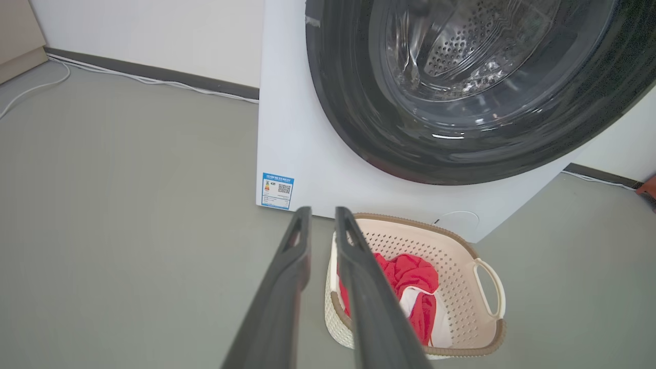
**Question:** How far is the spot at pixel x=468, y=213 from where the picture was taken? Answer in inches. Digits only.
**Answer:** 25

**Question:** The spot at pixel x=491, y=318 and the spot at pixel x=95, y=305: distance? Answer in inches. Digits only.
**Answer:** 30

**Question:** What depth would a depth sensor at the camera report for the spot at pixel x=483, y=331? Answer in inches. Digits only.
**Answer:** 19

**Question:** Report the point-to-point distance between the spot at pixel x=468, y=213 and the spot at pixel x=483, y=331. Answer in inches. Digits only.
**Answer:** 11

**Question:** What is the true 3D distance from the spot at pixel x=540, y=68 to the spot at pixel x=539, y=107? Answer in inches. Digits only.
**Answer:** 3

